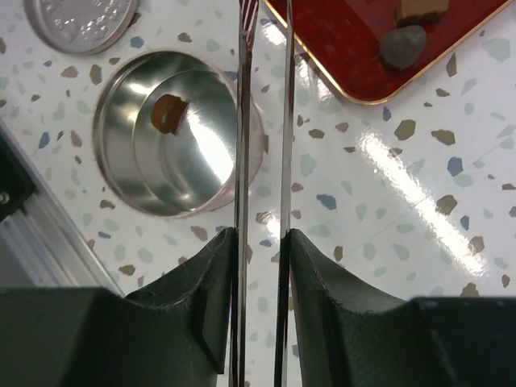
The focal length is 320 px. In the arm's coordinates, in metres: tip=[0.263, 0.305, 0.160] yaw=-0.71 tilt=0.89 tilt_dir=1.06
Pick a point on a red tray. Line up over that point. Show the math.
Red tray: at (341, 32)
Where the gripper would land: (301, 216)
Gap right in the picture ≈ 0.035 m
Gap up in the picture ≈ 0.160 m
Picture right, in the arm's axes = (cos(yaw), sin(yaw)) = (cos(-0.71), sin(-0.71)) = (0.758, -0.652)
Picture up, in the arm's axes = (-sin(yaw), cos(yaw)) = (0.652, 0.758)
Move = gap right * picture right + gap up * picture up = 0.035 * (0.758, -0.652) + 0.160 * (0.652, 0.758) = (0.131, 0.098) m
New position = tip + move = (0.263, 0.305) + (0.131, 0.098) = (0.394, 0.403) m
Distance to move = sqrt(0.131^2 + 0.098^2) = 0.164 m
Lined up before the move (within 0.02 m)? 0.164 >= 0.02, so no
